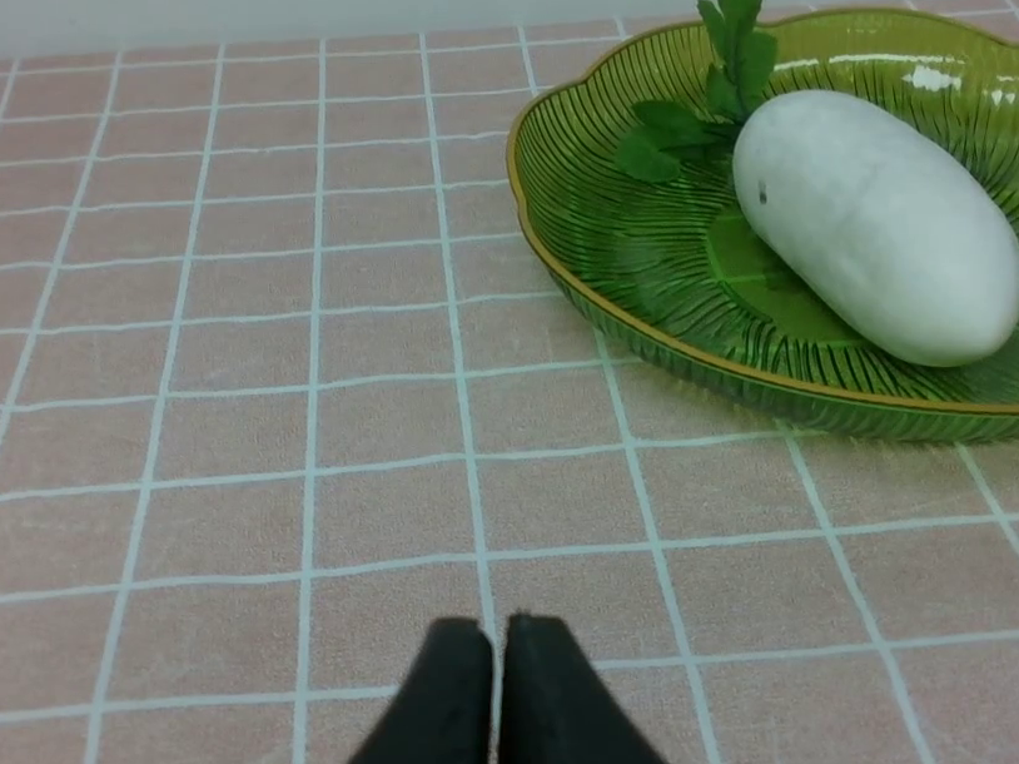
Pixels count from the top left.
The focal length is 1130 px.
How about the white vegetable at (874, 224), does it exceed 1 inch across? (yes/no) Yes.
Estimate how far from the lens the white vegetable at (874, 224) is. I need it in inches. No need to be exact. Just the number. 14
